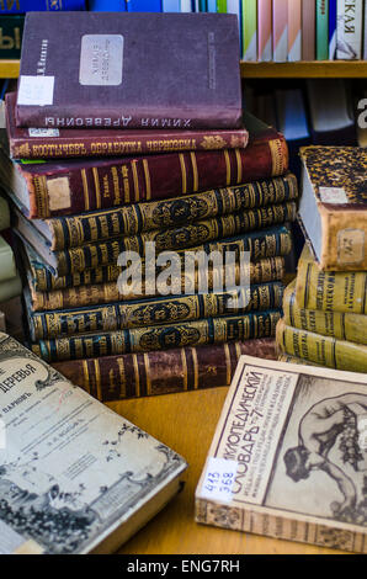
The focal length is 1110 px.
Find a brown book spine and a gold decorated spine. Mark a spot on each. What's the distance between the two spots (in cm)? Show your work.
Brown book spine: at (148, 176), depth ~ 105.0 cm
Gold decorated spine: at (139, 293), depth ~ 109.7 cm
Offset across the image ~ 11.1 cm
Depth offset = 109.7 - 105.0 = 4.7 cm
Total distance = sqrt(offset across the image**2 + depth offset**2) = sqrt(11.1**2 + 4.7**2) = 12.1 cm
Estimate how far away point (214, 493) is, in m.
0.94
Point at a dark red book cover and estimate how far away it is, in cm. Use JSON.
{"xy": [111, 139], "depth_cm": 103.9}
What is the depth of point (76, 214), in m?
1.04
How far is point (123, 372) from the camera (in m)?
1.10
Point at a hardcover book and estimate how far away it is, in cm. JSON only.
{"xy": [155, 235], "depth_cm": 108.0}
